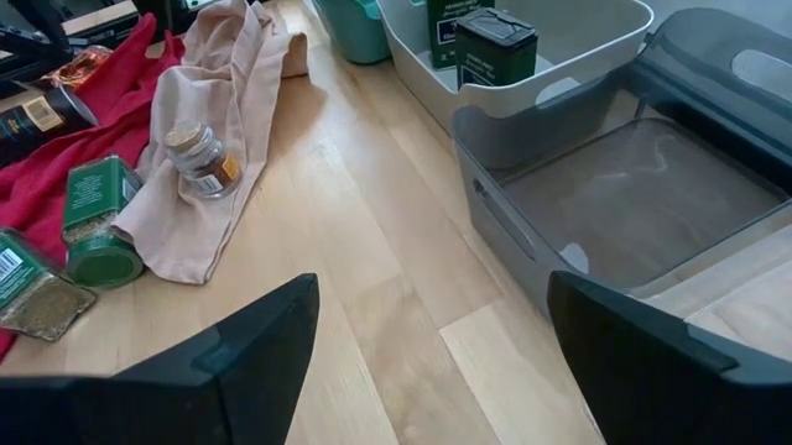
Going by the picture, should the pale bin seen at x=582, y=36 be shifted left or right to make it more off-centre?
right
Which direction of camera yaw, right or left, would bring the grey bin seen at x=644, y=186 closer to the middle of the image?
right
